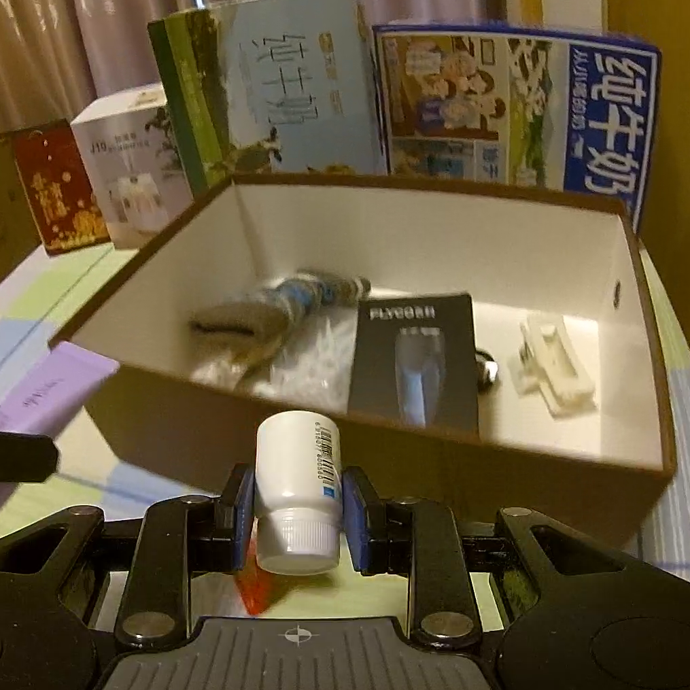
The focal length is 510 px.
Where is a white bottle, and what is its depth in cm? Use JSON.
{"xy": [300, 504], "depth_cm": 12.7}
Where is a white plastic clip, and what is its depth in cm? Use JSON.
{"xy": [545, 366], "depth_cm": 33.0}
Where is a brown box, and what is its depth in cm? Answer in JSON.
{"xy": [515, 249], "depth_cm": 37.9}
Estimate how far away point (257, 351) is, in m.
0.37
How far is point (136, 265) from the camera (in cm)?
35.4
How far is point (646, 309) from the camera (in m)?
0.24
